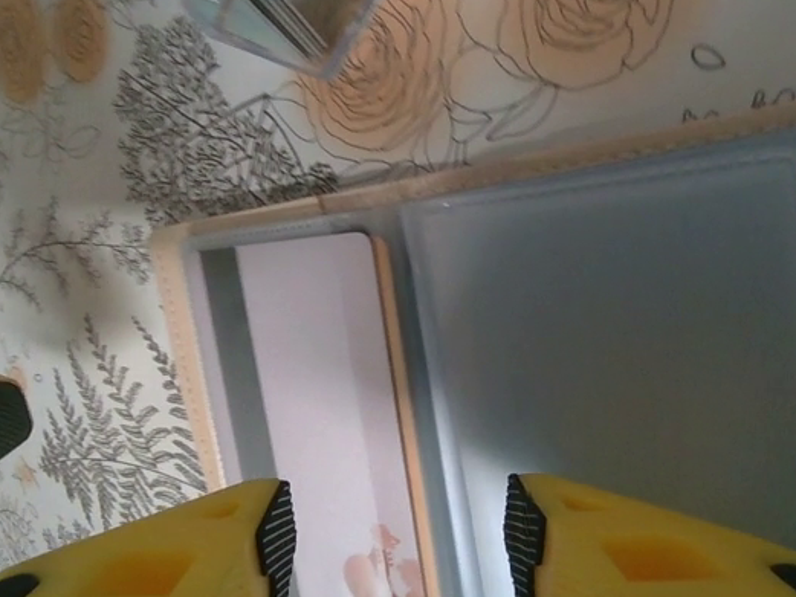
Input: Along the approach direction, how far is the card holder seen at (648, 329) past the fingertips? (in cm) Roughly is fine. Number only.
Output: 1
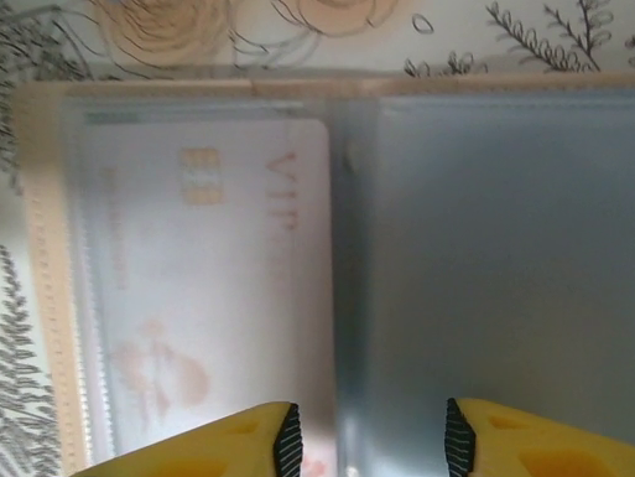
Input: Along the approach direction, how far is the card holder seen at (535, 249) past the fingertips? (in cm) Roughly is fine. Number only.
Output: 1
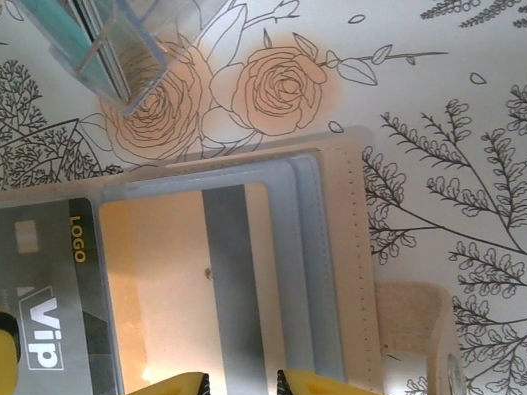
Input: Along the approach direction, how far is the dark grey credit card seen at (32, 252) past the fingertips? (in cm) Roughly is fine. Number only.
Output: 5
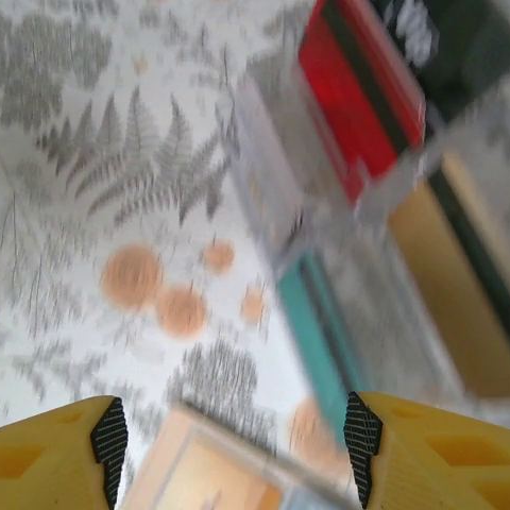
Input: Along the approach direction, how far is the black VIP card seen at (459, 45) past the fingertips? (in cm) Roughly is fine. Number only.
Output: 9
